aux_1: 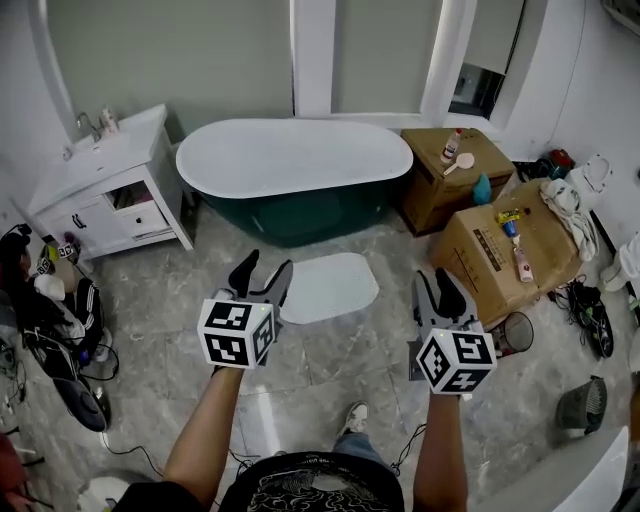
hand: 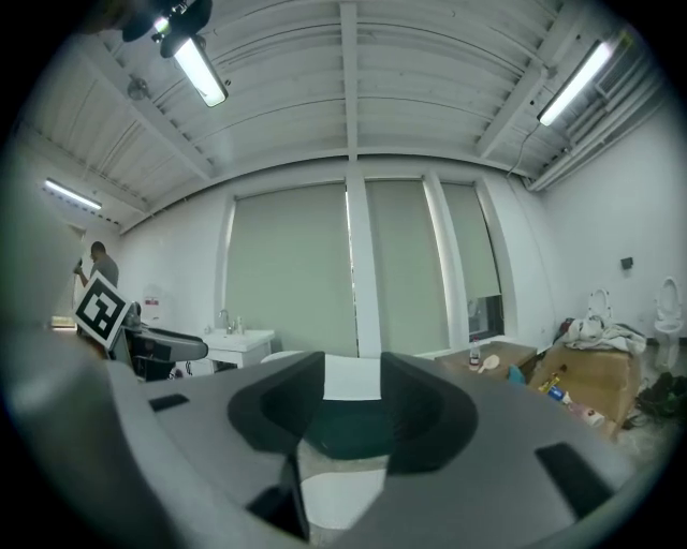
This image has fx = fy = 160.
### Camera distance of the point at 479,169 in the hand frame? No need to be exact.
1.6 meters

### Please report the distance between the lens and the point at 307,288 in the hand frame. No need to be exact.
1.7 meters

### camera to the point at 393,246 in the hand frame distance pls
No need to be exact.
1.7 meters

